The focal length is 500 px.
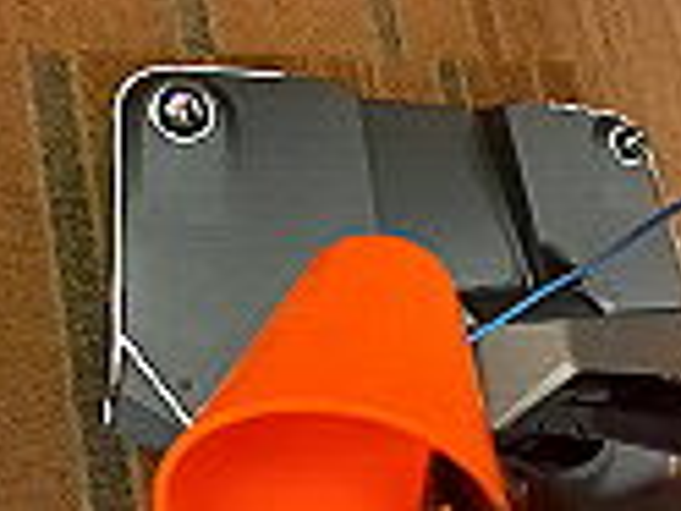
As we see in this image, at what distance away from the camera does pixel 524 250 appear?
0.556 m

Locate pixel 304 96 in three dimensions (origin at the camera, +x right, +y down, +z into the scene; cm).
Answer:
(-3.4, -15.7, 49.4)

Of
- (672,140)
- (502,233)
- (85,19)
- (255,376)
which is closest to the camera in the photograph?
(255,376)

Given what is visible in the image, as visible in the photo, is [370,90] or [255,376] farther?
[370,90]

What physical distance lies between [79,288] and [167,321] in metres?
0.308

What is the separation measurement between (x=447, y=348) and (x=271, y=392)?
0.046m

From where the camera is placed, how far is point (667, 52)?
114.2 cm

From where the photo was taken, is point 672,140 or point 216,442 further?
point 672,140

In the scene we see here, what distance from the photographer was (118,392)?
0.421 meters

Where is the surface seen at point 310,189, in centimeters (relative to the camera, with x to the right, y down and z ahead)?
(-2.7, -6.2, 46.9)

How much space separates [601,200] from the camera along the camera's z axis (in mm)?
592

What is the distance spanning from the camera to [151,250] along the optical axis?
17.00 inches

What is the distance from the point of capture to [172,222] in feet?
1.441

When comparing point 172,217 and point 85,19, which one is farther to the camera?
point 85,19

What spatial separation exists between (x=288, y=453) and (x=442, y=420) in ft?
0.175

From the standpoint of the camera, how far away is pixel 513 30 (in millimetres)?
985

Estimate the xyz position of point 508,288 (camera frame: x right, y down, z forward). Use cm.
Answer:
(18.7, 3.7, 54.1)

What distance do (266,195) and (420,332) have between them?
357 millimetres

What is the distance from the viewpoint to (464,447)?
0.268 feet

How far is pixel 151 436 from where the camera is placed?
42.4 cm

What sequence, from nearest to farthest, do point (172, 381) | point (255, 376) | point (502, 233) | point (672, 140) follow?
point (255, 376), point (172, 381), point (502, 233), point (672, 140)

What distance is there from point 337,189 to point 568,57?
82.3cm

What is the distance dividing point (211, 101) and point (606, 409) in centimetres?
40.5
